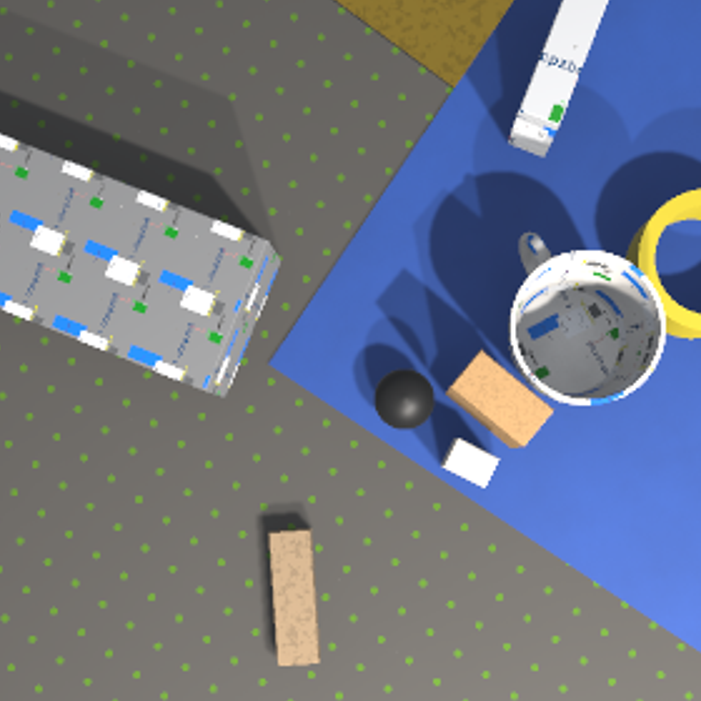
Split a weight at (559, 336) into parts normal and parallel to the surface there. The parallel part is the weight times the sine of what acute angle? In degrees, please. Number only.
0
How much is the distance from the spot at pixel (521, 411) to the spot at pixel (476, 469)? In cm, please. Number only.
6.0
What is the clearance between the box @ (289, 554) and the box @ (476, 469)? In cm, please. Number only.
10.2
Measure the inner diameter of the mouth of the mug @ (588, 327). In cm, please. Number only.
9.3
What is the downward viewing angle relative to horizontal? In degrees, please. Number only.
84
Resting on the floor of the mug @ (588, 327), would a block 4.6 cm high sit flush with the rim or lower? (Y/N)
Y.
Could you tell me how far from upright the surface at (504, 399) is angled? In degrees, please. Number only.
90
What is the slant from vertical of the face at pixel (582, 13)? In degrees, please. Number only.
90
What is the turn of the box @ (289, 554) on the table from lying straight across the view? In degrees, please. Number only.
86
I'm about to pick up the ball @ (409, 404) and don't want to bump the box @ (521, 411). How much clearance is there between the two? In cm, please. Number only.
0.8
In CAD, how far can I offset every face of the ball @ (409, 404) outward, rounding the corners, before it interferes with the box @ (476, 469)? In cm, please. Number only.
2.4
